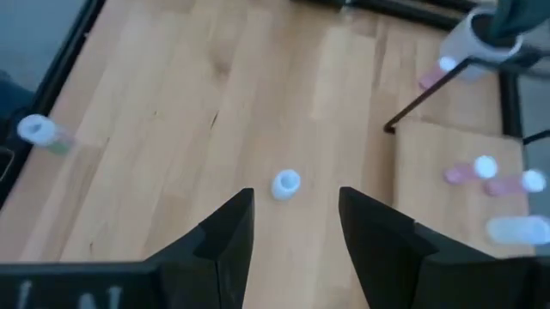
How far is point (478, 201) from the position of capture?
388 mm

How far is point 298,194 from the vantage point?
0.411m

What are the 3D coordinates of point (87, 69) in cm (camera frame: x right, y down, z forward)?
(-29.5, -13.0, 43.6)

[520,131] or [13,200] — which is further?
[520,131]

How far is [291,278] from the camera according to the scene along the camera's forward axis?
0.375 meters

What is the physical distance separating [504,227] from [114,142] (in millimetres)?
541

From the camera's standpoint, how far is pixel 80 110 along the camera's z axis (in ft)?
1.360

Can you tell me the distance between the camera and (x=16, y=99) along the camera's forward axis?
0.394m

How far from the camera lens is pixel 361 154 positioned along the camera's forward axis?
0.441 metres

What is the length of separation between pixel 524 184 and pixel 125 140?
0.535 m

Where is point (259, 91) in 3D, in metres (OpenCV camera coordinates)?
(-0.022, -0.098, 0.455)

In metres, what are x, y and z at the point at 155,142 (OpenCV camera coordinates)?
(-0.174, -0.012, 0.411)

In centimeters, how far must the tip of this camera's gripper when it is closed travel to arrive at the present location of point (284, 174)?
25.0

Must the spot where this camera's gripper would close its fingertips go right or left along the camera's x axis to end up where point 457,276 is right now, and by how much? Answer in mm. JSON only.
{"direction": "right", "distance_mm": 23}

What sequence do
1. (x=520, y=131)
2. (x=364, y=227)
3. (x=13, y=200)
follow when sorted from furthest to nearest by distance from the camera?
(x=520, y=131) → (x=13, y=200) → (x=364, y=227)

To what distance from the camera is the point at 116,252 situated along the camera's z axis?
36.2 centimetres

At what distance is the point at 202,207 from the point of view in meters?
0.391

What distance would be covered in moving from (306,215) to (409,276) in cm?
34.4

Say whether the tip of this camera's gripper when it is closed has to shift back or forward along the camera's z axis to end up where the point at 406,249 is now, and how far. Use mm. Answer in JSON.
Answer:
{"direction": "back", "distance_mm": 43}

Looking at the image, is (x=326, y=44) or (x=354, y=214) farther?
(x=326, y=44)

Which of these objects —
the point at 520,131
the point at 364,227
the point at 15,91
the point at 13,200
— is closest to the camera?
the point at 364,227

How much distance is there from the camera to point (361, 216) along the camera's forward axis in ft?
0.294

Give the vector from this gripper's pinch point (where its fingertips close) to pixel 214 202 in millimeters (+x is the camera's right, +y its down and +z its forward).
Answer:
(-94, 54, 286)

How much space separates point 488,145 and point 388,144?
0.143 metres

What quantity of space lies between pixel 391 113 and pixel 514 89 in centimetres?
23.7

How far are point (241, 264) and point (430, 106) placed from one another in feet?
1.660

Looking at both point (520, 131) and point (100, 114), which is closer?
point (100, 114)
